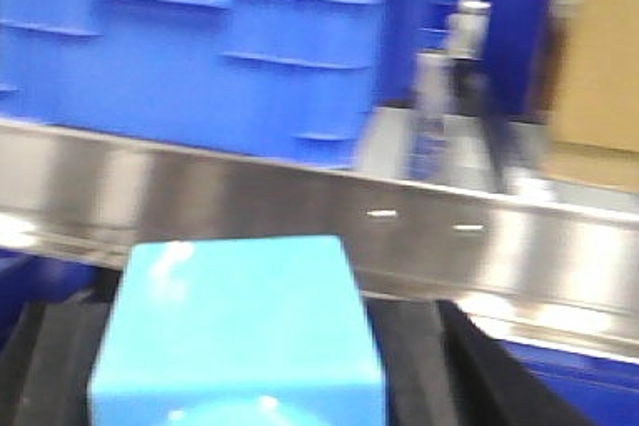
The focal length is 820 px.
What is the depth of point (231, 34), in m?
0.627
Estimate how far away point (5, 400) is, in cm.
9.2
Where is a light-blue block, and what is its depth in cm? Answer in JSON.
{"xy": [239, 383], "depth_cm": 8.6}
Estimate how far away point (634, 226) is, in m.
0.578
